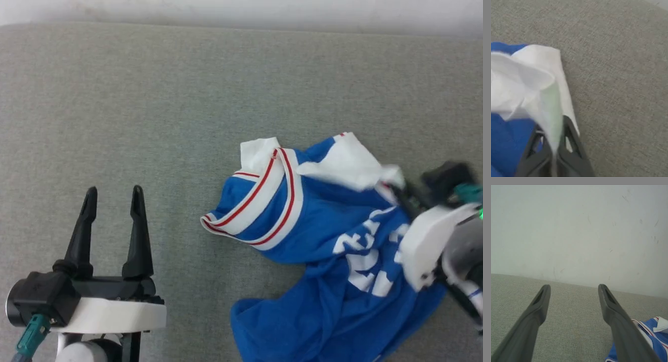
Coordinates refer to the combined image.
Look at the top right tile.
What's the depth of the spot at pixel (535,12) in this frame? No need to be exact. 24 centimeters
I'd like to know which is nearer the camera: the spot at pixel (542,3) or the spot at pixel (583,73). The spot at pixel (583,73)
The spot at pixel (628,29) is how far from the spot at pixel (542,3)? No need to be exact. 10 centimeters
Quick one: depth of the spot at pixel (500,176)? No need to be exact. 12 centimeters
